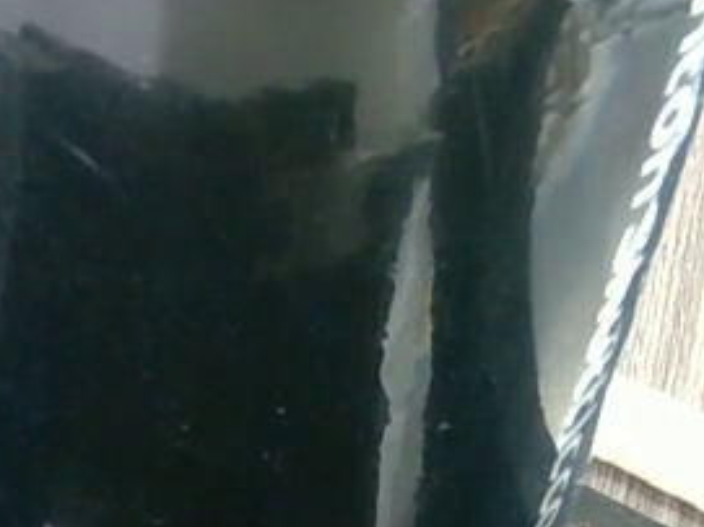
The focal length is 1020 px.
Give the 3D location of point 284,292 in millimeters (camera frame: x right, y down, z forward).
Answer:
(-4, 2, 61)

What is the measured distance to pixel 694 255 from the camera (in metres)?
0.371

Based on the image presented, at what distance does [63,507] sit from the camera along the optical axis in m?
0.068

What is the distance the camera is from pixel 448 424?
0.227ft

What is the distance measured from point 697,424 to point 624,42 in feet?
0.921

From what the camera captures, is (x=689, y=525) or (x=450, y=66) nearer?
(x=450, y=66)

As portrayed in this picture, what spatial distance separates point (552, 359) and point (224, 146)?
29 mm

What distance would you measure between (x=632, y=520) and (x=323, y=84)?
0.065 metres

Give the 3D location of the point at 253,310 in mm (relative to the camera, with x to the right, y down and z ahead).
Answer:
(-6, 3, 61)

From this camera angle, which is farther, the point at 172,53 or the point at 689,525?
the point at 689,525

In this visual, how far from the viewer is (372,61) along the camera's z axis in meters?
0.055

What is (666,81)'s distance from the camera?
0.213 feet

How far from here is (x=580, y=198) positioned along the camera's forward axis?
0.065m

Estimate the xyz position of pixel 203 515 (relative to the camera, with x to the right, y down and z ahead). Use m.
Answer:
(-0.010, 0.017, 0.068)

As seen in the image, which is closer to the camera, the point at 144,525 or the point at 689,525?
the point at 144,525

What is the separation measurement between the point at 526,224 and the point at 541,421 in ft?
0.058

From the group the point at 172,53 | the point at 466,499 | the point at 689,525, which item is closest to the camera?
the point at 172,53

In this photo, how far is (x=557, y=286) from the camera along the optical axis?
68 mm

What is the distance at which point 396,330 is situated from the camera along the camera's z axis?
0.064 metres

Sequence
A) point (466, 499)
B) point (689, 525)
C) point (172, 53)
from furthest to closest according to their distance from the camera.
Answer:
point (689, 525) → point (466, 499) → point (172, 53)

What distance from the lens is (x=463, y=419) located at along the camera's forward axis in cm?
7.0
